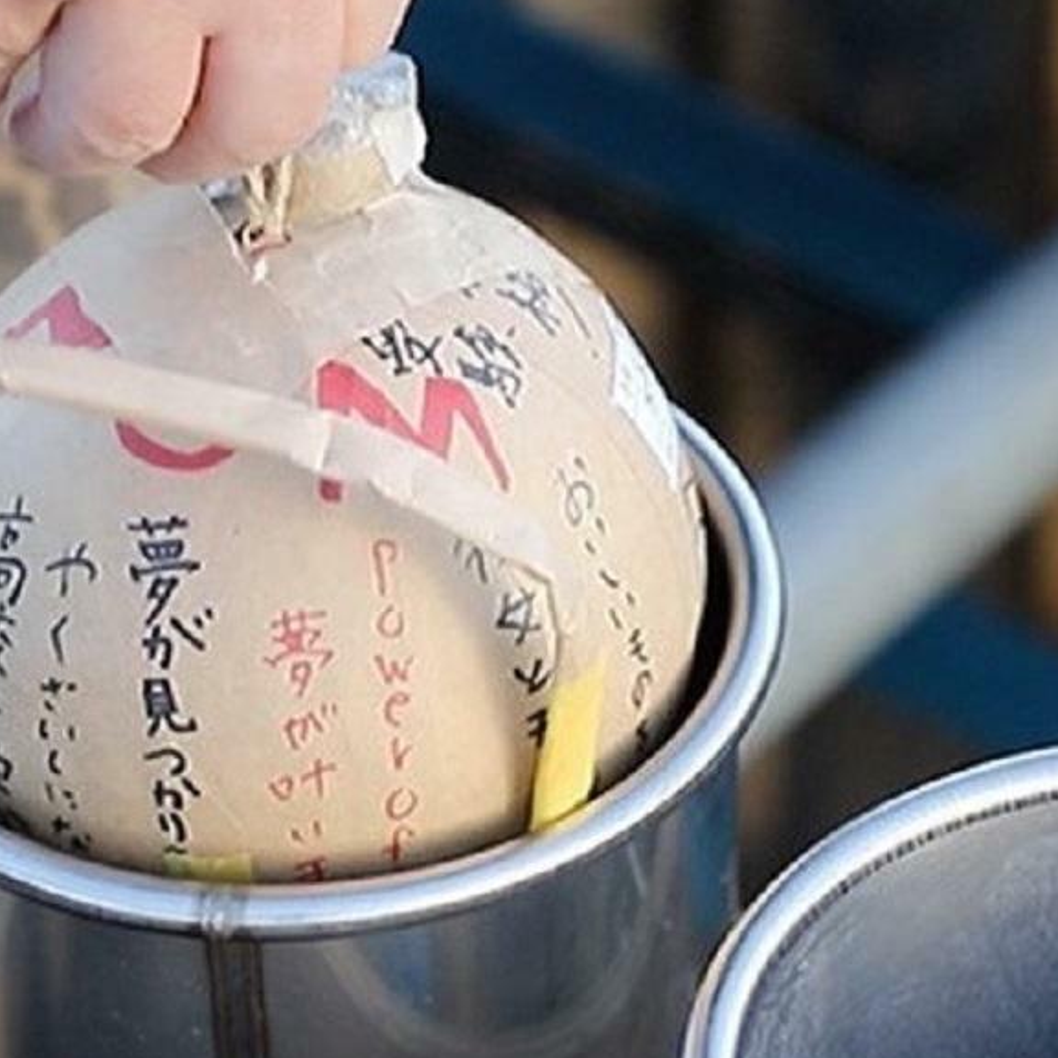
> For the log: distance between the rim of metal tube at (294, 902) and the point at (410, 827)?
I'd say 0.030m.
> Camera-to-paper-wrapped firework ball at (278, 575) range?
Close to 0.988m.
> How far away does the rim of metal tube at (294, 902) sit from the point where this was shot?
Close to 0.979m.
